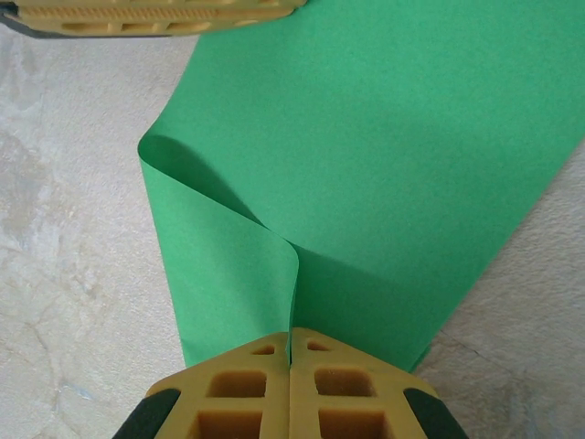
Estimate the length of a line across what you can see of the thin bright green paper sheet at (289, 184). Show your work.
Actual size ≈ 10.8 cm
Edges: (146, 184), (547, 184)
Apparent size = 547 - 146 = 401 px
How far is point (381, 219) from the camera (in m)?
0.083
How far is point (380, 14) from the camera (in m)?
0.082
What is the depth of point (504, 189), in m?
0.072
